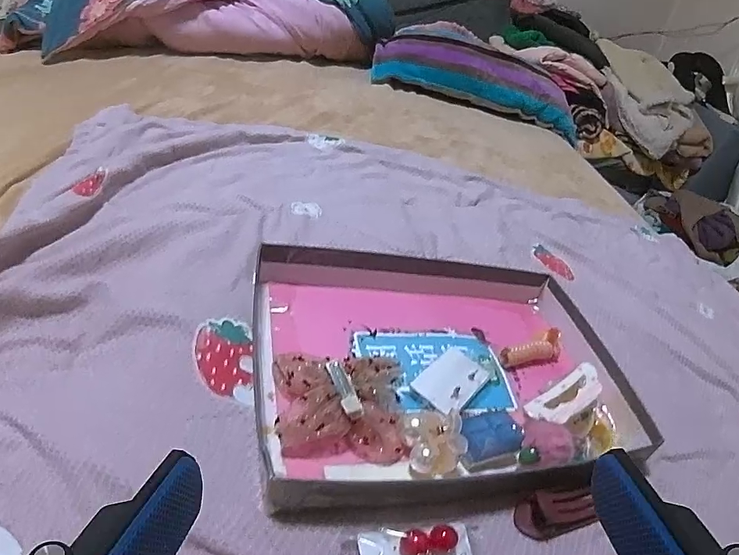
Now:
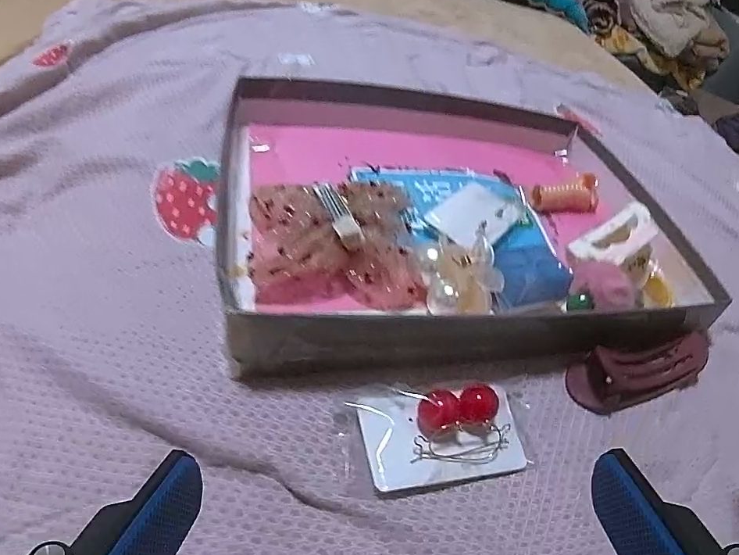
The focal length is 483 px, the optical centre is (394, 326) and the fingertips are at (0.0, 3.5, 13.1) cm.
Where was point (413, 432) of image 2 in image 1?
out of view
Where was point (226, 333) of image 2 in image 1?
[264, 482]
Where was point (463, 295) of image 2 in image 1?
[436, 458]
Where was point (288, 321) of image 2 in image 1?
[310, 483]
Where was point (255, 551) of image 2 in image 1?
out of view
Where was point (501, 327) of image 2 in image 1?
[463, 483]
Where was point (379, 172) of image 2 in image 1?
[376, 336]
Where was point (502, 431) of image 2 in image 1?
out of view
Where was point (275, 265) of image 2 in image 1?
[298, 432]
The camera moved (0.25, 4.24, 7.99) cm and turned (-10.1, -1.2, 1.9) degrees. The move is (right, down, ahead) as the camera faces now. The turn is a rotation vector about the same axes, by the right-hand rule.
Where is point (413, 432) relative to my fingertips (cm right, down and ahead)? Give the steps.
Same point in image 1: out of view, so can't triangulate
Depth by eye: about 18.9 cm
Right of the camera = (x - centre x) * depth / focal length = (413 - 394) * 18.9 / 483 = 0.7 cm
Down from the camera = (y - centre y) * depth / focal length = (432 - 326) * 18.9 / 483 = 4.1 cm
From the fingertips = (right, down, depth) - fingertips = (0.7, 4.1, 18.9) - (0.0, 3.5, 13.1) = (0.7, 0.6, 5.8) cm
Between the fingers? no
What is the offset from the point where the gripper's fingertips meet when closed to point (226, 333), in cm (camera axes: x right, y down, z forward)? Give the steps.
Same point in image 1: (264, 482)
Lens distortion: too large to triangulate
Depth by eye: about 17.3 cm
Right of the camera: about -6.3 cm
Down from the camera: about 0.3 cm
From the fingertips = (right, down, depth) - fingertips = (-6.3, 0.3, 17.3) - (0.0, 3.5, 13.1) = (-6.3, -3.2, 4.2) cm
Between the fingers? no
